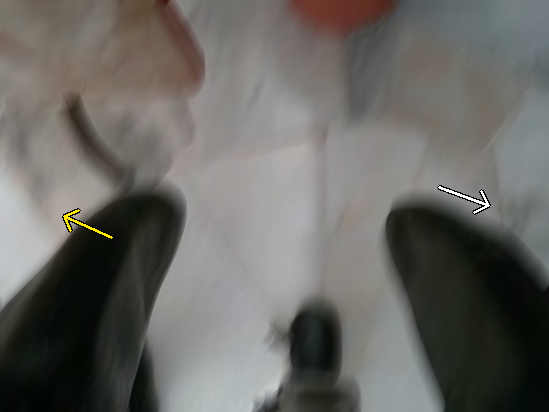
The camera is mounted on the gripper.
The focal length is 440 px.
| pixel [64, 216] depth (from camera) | 694 millimetres. |
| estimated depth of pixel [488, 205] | 641 millimetres. |
